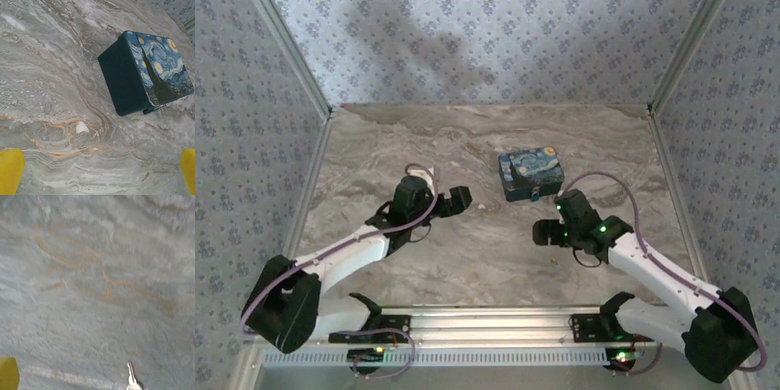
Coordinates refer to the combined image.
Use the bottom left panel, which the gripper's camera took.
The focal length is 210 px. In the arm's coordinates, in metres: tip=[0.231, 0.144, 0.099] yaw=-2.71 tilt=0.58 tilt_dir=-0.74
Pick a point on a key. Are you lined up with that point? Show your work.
Key: pixel (132, 382)
Going straight down, the gripper lands at: (133, 336)
Offset right in the image ≈ -0.003 m
Offset up in the image ≈ -0.037 m
Image right, in the arm's axes = (cos(yaw), sin(yaw)) = (cos(-2.71), sin(-2.71)) = (-0.908, -0.418)
Image up, in the arm's axes = (-sin(yaw), cos(yaw)) = (0.418, -0.908)
Move = offset right × image right + offset up × image up = -0.003 × (-0.908, -0.418) + (-0.037) × (0.418, -0.908) = (-0.013, 0.035) m
Target = tip + move = (0.231, 0.144) + (-0.013, 0.035) = (0.218, 0.179) m
Length of the move = √((-0.013)² + 0.035²) = 0.037 m
Lined up (within 0.02 m)? 0.037 ≥ 0.02, so no
